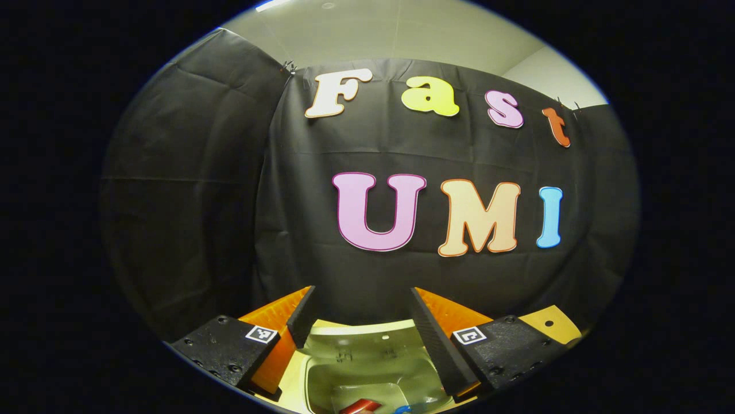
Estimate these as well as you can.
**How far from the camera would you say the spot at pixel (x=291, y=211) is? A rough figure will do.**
The spot at pixel (x=291, y=211) sits about 62 cm away.

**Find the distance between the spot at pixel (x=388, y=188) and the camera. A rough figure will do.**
About 57 cm.

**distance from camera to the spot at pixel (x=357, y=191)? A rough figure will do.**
Close to 58 cm.

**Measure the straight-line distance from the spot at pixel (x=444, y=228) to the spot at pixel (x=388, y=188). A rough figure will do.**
Somewhere around 24 cm.

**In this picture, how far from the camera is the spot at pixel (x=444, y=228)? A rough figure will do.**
Around 55 cm.

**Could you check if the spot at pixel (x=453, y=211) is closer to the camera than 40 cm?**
no

